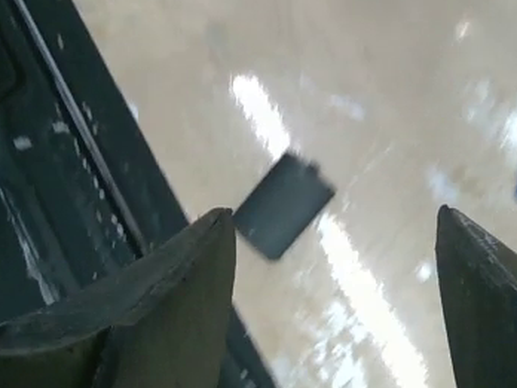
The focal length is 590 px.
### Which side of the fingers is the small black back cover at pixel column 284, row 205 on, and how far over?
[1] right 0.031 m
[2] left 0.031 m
[2]

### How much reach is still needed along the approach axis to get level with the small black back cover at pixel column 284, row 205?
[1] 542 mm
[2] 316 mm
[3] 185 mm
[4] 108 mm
[4]

